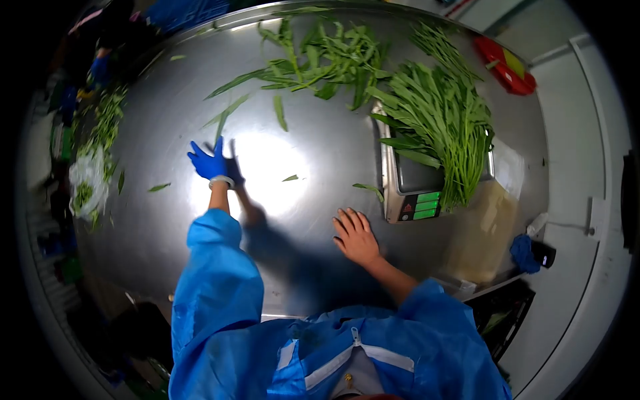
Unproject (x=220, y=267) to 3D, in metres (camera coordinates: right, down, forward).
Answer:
(-0.189, 0.120, 0.325)

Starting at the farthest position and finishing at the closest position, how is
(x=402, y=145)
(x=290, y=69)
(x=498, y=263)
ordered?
(x=498, y=263)
(x=290, y=69)
(x=402, y=145)

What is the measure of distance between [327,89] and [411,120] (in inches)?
10.17

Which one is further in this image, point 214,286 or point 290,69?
point 290,69

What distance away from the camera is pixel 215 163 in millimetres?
468

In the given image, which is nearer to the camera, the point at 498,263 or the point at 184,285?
the point at 184,285

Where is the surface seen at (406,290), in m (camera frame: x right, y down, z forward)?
(0.205, 0.221, 0.450)

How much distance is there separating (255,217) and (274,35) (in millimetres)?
570

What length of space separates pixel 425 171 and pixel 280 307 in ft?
1.91

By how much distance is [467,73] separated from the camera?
1.649 ft

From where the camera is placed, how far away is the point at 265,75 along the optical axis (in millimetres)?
498

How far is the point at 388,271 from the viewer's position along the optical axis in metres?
0.48

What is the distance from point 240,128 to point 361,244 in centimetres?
47.2

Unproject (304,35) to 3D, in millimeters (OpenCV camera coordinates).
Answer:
(-60, -514, 476)

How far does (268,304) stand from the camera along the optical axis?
580 millimetres

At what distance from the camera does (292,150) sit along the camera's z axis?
542 millimetres

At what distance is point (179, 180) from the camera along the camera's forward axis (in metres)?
0.53

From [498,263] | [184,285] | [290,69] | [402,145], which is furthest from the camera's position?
[498,263]

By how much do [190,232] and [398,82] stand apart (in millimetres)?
568

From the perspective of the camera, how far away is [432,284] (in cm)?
38.0

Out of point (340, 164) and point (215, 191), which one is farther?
point (340, 164)

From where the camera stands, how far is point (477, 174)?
0.39 m

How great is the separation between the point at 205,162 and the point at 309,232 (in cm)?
34.8
